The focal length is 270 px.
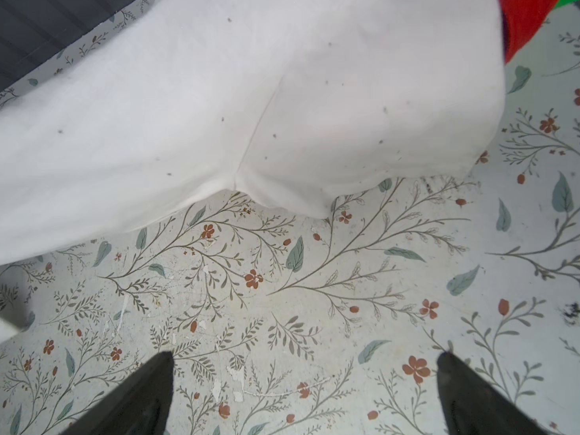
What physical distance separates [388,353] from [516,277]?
0.385ft

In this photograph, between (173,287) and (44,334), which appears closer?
(173,287)

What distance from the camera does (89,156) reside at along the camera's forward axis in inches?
6.55

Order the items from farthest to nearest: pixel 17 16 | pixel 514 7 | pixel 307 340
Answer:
1. pixel 17 16
2. pixel 307 340
3. pixel 514 7

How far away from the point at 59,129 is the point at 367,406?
280 millimetres

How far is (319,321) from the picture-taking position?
0.803 ft

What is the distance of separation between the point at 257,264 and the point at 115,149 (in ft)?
0.511

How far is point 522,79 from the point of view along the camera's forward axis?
0.744 ft

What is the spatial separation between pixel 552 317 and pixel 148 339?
37.2cm

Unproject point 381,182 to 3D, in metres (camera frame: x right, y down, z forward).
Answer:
(0.088, -0.031, 0.249)

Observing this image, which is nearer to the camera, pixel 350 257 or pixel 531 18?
pixel 531 18

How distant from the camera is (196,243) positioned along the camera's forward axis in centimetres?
30.5

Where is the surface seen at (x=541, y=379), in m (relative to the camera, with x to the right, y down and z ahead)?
(0.185, 0.111, 0.184)

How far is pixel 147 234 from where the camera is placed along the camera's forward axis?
329 mm

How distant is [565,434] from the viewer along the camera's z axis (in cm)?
17.4

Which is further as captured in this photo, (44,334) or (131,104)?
(44,334)

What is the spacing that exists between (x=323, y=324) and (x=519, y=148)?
0.225m

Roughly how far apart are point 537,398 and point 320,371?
16.2cm

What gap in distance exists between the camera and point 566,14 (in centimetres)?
22.5

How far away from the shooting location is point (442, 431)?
0.649 ft

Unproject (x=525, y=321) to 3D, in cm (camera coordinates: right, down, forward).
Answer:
(18.2, 7.5, 19.4)

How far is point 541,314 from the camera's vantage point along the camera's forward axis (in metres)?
0.191

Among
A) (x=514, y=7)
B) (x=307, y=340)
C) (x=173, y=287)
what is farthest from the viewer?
(x=173, y=287)
